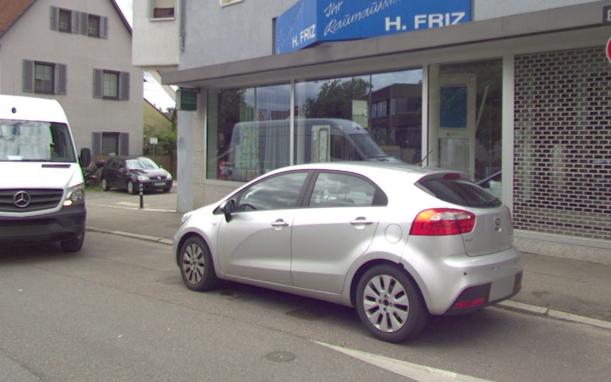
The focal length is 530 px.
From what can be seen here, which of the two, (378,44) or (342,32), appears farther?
(342,32)

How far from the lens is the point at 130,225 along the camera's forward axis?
11.7 metres

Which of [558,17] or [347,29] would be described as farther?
[347,29]

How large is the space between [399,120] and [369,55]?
559 cm

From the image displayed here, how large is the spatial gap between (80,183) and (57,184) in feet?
1.47

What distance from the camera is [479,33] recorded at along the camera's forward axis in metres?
7.00

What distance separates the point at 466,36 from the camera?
7.12m

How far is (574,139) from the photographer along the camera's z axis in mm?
7213

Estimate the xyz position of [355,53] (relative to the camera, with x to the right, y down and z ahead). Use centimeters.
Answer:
(80, -217, 842)

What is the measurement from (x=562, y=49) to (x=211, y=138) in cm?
833

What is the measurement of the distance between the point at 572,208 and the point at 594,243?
0.55m

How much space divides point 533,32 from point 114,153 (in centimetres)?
2456

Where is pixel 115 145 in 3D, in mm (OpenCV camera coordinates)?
(-10010, -2341, 27582)

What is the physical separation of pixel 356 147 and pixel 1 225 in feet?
21.7

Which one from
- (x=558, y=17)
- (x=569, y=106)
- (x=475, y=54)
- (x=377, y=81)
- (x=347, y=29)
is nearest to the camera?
(x=558, y=17)

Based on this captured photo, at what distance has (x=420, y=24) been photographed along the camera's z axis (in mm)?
8316

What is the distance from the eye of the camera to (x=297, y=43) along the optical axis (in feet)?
31.5

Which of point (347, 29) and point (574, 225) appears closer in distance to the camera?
point (574, 225)

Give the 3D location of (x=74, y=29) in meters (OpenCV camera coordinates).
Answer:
(-11.44, -7.72, 25.43)

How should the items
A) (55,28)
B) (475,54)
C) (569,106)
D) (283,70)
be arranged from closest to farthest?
(569,106)
(475,54)
(283,70)
(55,28)

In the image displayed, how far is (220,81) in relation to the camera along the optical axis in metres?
11.5

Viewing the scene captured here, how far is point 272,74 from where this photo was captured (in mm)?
10403

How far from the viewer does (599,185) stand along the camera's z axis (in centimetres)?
705
